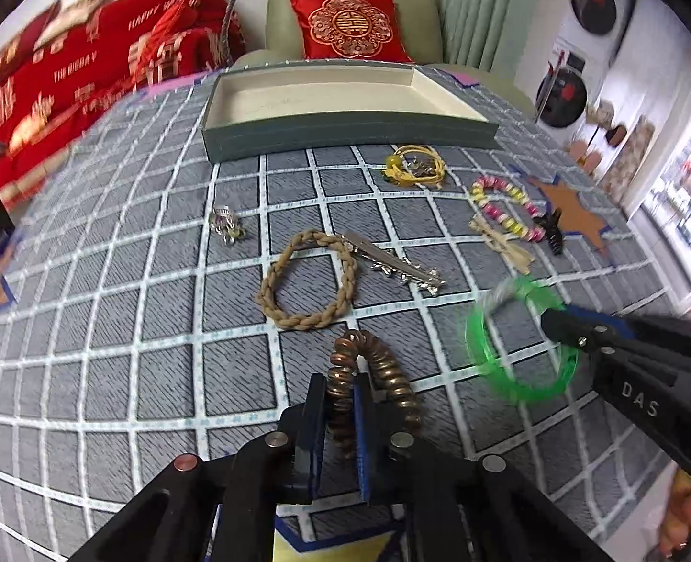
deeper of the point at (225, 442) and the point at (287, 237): point at (287, 237)
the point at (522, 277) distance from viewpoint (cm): 17.3
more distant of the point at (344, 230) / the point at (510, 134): point at (510, 134)
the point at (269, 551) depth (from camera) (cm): 3.8
